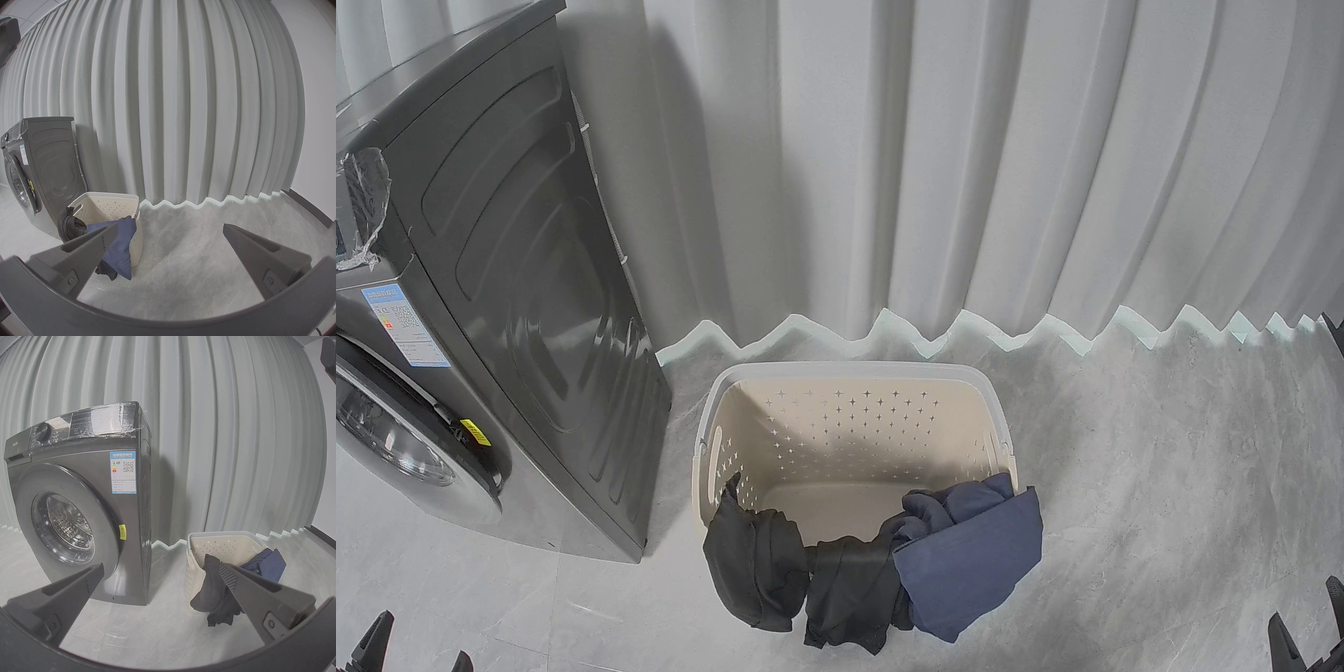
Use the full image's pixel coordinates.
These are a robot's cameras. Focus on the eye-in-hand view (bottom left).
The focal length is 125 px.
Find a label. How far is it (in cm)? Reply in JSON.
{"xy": [122, 473], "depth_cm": 30.5}
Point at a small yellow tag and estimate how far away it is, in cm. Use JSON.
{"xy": [122, 532], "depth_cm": 36.3}
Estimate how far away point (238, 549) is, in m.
0.613
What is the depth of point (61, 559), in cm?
40.4
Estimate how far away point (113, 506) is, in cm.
33.6
